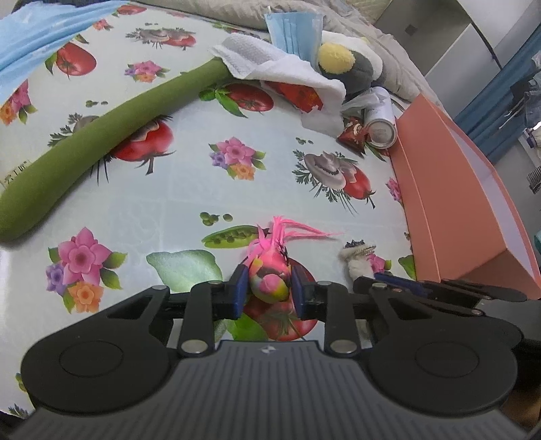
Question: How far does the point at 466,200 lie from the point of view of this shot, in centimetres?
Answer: 22.5 centimetres

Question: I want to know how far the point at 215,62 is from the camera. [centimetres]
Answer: 28.3 centimetres

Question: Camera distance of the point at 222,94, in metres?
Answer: 0.296 metres

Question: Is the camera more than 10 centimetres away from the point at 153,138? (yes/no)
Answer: yes

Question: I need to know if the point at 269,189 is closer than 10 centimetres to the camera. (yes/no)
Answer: no

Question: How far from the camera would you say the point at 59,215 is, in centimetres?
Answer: 13.7 centimetres

